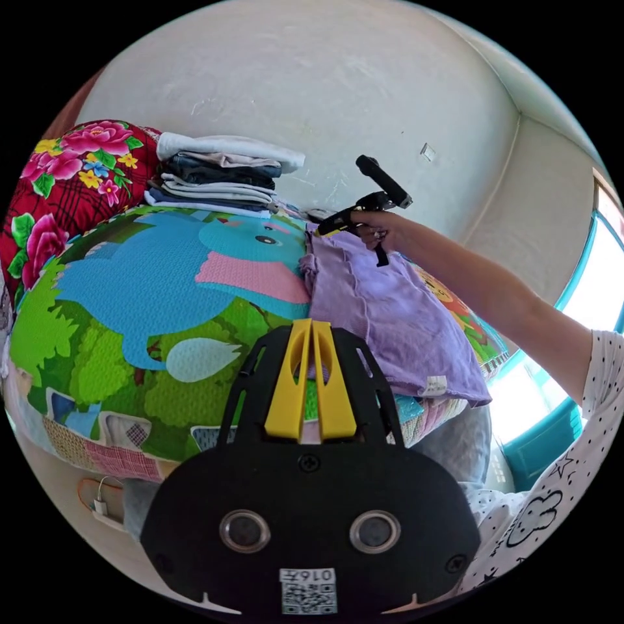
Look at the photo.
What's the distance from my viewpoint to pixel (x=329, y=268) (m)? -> about 0.355 m
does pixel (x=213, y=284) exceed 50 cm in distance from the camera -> no
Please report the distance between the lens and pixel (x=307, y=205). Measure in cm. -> about 99.6 cm
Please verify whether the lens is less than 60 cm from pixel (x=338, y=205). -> no
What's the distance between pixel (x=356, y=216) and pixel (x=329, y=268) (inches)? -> about 4.9 in
